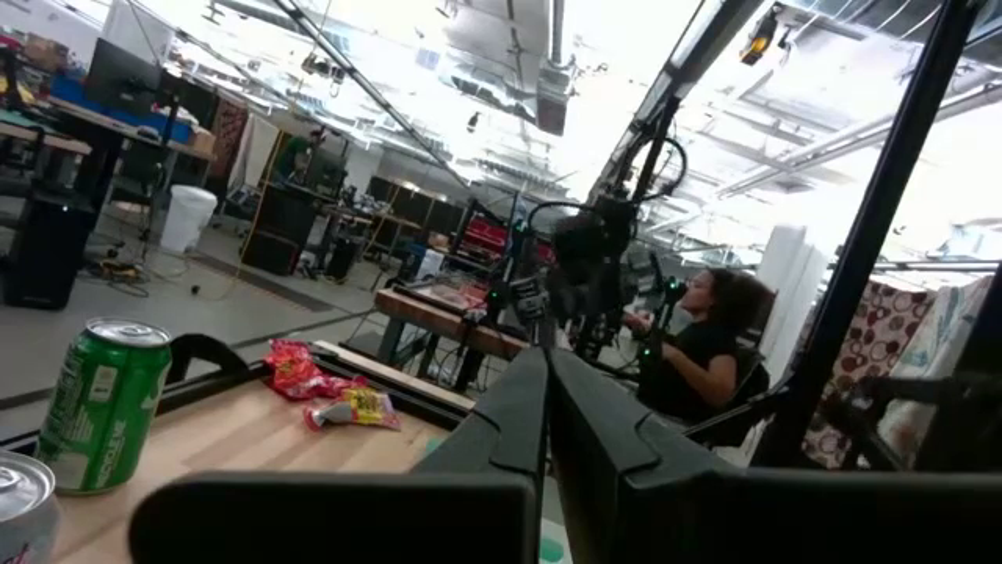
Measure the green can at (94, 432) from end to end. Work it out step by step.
True size ~ 12.6 cm
Opposite edges: (75, 492), (130, 322)
Size in pixels = sqrt((130 - 75)**2 + (492 - 322)**2) = 179 px
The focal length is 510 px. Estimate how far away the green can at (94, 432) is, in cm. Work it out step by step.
Distance from the camera = focal length * true size / size in pixels = 510 * 12.6 / 179 = 35.9 cm
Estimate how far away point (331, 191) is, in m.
5.596
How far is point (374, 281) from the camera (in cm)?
623.4
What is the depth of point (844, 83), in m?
3.273
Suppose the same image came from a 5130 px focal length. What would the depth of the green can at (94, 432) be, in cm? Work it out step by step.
Distance from the camera = focal length * true size / size in pixels = 5130 * 12.6 / 179 = 361.1 cm
